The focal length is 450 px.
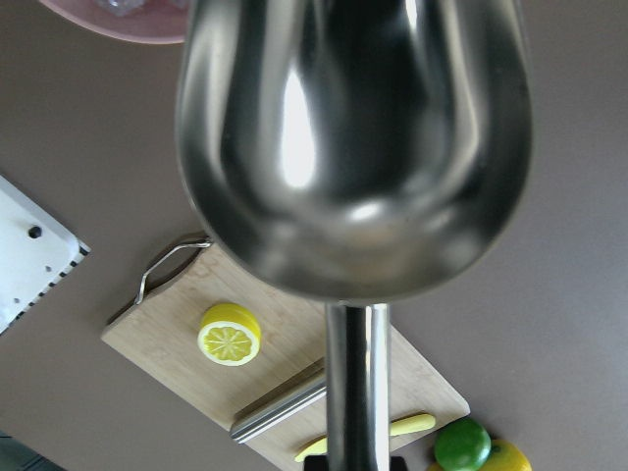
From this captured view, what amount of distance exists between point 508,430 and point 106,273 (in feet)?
1.57

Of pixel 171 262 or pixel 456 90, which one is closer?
pixel 456 90

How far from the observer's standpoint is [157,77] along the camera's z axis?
0.35 metres

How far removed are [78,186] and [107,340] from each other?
16.1 centimetres

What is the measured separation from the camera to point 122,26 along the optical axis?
268 mm

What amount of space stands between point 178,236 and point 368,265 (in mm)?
332

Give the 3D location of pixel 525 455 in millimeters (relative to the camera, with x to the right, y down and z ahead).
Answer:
(256, 270, 551)

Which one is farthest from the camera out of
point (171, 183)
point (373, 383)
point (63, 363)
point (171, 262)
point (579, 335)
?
point (63, 363)

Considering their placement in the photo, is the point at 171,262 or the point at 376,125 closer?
the point at 376,125

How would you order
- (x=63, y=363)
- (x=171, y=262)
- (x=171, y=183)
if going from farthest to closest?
1. (x=63, y=363)
2. (x=171, y=262)
3. (x=171, y=183)

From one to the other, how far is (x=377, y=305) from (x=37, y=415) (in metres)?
0.59

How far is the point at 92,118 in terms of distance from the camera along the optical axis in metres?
0.37

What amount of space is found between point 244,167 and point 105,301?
397mm

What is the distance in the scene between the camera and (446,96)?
11.7 centimetres

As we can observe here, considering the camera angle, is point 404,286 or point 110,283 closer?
point 404,286

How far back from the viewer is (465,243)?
0.13 m

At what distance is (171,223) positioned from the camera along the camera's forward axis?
41.3 centimetres

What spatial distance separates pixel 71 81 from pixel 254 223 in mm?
315

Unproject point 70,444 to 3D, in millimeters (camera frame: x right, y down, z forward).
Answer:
(-307, 263, 566)

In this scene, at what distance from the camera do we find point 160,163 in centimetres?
38.7

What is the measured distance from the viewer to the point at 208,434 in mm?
548

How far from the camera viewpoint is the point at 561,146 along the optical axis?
370mm

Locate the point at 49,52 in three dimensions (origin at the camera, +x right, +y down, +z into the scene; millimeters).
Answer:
(-204, -139, 347)
